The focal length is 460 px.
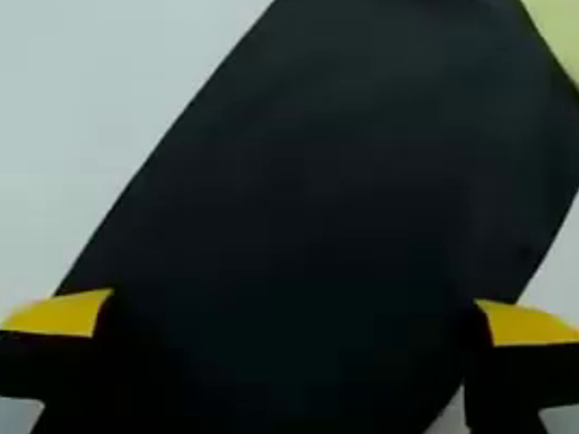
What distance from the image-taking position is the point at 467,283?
0.14 m

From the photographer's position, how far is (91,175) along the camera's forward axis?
0.477 feet

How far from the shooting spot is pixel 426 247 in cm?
14.0

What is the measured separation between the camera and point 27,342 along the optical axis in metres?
0.08

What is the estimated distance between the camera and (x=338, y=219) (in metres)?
0.14

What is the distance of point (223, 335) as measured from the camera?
13.0 centimetres

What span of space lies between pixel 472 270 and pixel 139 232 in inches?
4.12

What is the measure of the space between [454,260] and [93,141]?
0.13m

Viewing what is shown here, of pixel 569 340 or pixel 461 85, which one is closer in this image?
pixel 569 340

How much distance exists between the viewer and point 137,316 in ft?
0.43

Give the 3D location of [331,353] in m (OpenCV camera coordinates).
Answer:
(0.012, 0.040, 0.129)

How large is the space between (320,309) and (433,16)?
0.12 m

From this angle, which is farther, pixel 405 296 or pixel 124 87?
pixel 124 87

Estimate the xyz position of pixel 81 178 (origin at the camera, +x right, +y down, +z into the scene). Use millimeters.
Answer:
(-71, -11, 145)

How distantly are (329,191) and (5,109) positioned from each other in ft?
0.42

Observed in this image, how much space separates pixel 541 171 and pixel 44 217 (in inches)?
6.83

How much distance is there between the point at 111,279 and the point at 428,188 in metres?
0.10

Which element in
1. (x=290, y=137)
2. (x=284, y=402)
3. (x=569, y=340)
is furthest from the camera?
(x=290, y=137)

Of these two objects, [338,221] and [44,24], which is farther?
[44,24]

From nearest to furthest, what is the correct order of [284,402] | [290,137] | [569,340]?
[569,340] < [284,402] < [290,137]

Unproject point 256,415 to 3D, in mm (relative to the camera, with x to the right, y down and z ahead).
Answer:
(-9, 58, 123)

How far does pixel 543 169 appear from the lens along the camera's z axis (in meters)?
0.15

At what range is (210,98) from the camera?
15.4cm
